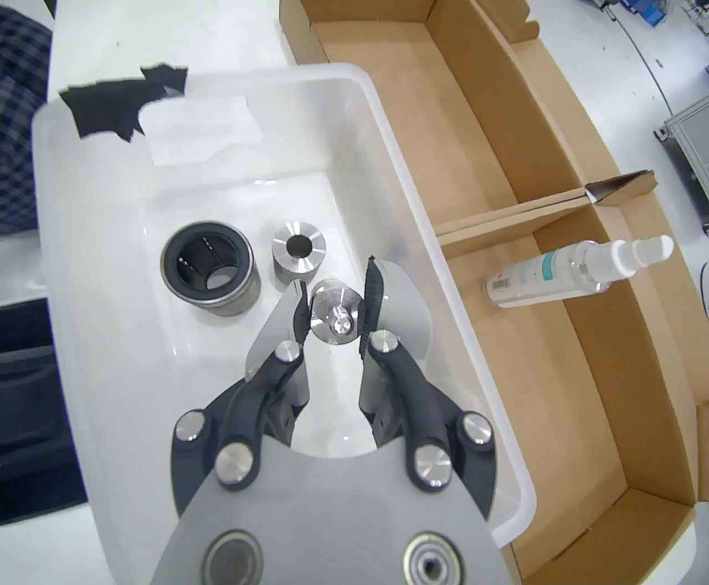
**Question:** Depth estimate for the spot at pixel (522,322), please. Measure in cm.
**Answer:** 27 centimeters

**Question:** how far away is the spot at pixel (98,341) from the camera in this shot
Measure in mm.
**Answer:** 143 millimeters

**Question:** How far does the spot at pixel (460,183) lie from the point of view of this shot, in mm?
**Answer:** 291 millimeters

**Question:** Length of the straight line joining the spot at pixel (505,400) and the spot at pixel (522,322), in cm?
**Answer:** 8 centimeters

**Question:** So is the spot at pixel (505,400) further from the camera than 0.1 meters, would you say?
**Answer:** yes

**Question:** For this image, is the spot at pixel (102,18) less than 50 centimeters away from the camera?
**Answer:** yes

